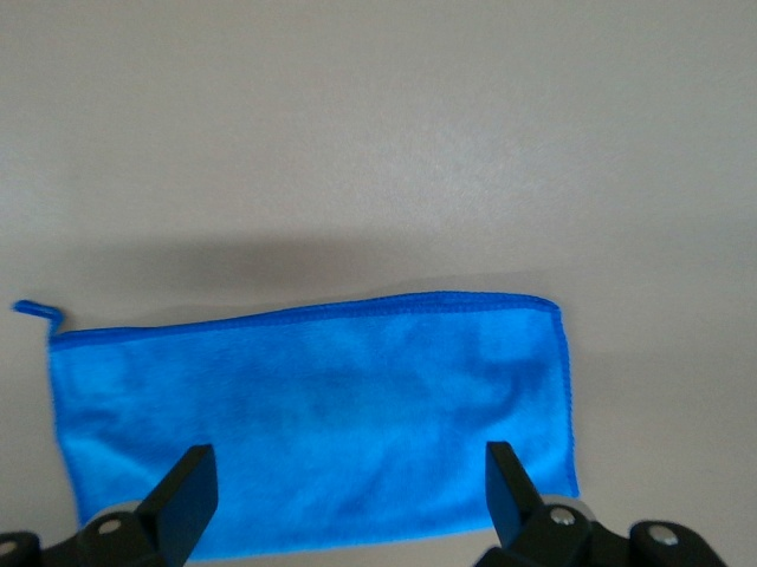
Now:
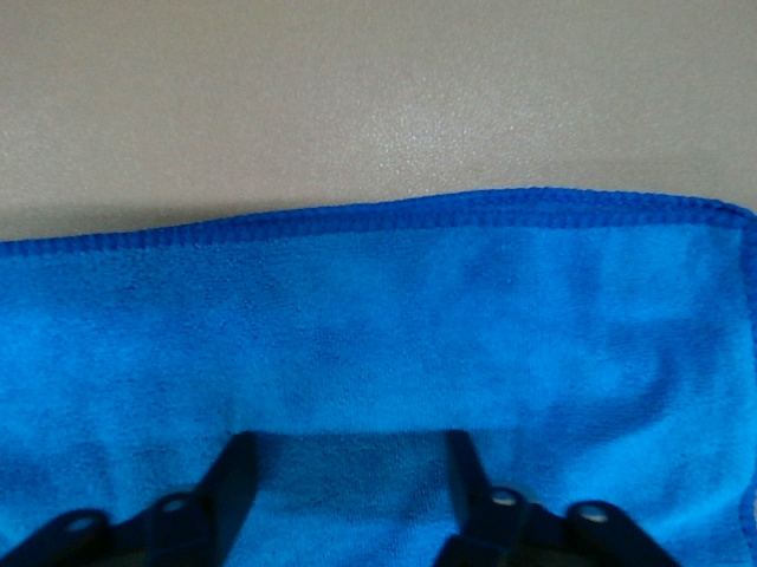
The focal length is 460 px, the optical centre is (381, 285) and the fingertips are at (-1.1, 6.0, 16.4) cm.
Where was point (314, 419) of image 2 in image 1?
[327, 418]
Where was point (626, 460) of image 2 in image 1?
[497, 437]
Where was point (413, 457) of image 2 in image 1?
[381, 439]
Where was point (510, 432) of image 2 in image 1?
[436, 424]
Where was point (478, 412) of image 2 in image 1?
[417, 413]
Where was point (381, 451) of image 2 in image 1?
[363, 436]
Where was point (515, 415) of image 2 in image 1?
[438, 414]
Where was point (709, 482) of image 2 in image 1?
[542, 448]
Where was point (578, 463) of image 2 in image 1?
[472, 440]
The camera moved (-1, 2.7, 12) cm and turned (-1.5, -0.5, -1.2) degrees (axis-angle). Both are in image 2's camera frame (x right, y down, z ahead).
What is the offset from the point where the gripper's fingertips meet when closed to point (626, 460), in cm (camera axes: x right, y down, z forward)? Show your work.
Same point in image 1: (497, 437)
Lens distortion: small
Corrected for the turn = (497, 437) rotated by (1.5, 0.5, 1.2) degrees = (497, 426)
Parallax in x = 497 − 626 = -129 px
Pixels from centre = 497 − 381 = 116 px
Depth = (focal length × move right − pixels from centre × move ahead) / parallax = (460 × (-1) − 116 × 12) / (-129) = (-460 − 1392) / (-129) = -1852 / (-129) = 14.4 cm
Right of the camera = (x − centre x) × depth / focal length = (626 − 381) × 14.4 / 460 = 7.7 cm
Down from the camera = (y − centre y) × depth / focal length = (460 − 285) × 14.4 / 460 = 5.5 cm
From the fingertips = (right, down, depth) − fingertips = (7.7, 5.5, 14.4) − (-1.1, 6.0, 16.4) = (8.8, -0.5, -2.0) cm
Between the fingers? no
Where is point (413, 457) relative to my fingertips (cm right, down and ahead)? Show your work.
Same point in image 1: (381, 439)
Lens distortion: small
Corrected for the turn = (381, 439) rotated by (1.5, 0.5, 1.2) degrees = (382, 426)
Parallax in x = 382 − 413 = -31 px
Pixels from centre = 382 − 381 = 1 px
Depth = (focal length × move right − pixels from centre × move ahead) / parallax = (460 × (-1) − 1 × 12) / (-31) = (-460 − 12) / (-31) = -472 / (-31) = 15.2 cm
Right of the camera = (x − centre x) × depth / focal length = (413 − 381) × 15.2 / 460 = 1.1 cm
Down from the camera = (y − centre y) × depth / focal length = (457 − 285) × 15.2 / 460 = 5.7 cm
From the fingertips = (right, down, depth) − fingertips = (1.1, 5.7, 15.2) − (-1.1, 6.0, 16.4) = (2.2, -0.3, -1.2) cm
Between the fingers? maybe
